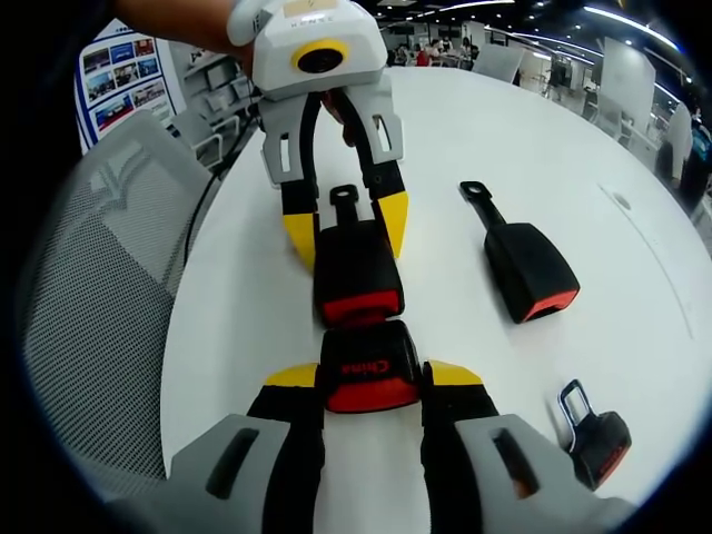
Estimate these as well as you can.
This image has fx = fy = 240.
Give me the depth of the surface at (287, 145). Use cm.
13.5 centimetres
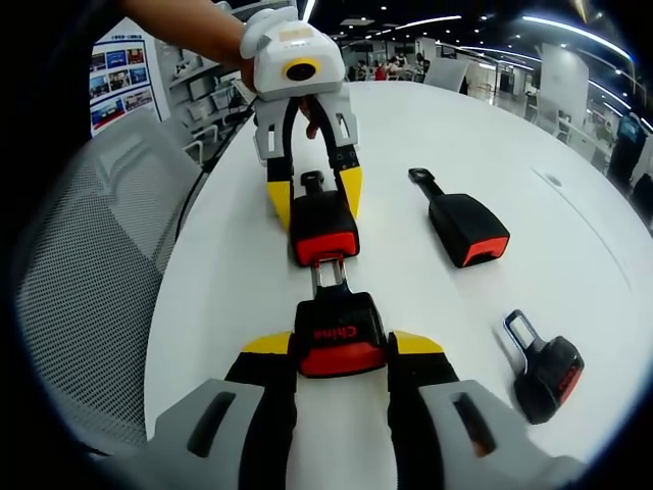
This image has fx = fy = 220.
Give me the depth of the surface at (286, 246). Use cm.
19.3 centimetres
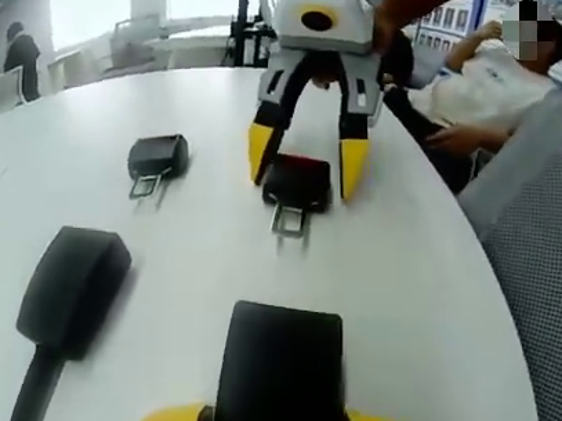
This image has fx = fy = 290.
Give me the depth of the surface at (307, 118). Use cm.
38.5 centimetres
